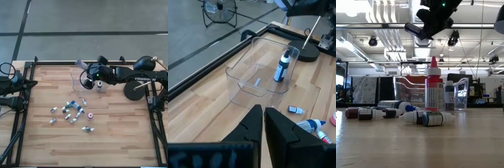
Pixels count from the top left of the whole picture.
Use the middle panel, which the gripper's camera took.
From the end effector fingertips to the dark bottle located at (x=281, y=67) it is 16 in.
